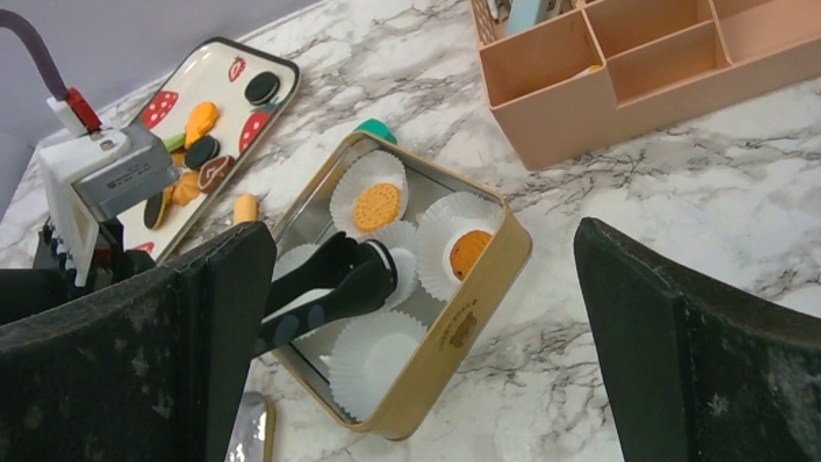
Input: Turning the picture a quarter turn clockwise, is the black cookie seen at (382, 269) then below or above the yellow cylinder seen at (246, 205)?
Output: below
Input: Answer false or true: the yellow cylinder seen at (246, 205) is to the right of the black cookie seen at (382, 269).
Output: false
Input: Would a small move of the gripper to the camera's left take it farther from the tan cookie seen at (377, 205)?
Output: no
